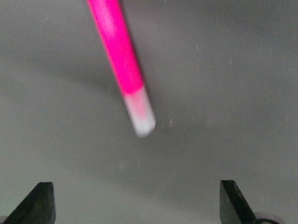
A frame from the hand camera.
* **the magenta-pink marker near (x=111, y=32) alignment move from the gripper's centerline:** 2 cm left, 10 cm up
* **the magenta-pink marker near (x=111, y=32) distance from viewpoint:** 17 cm
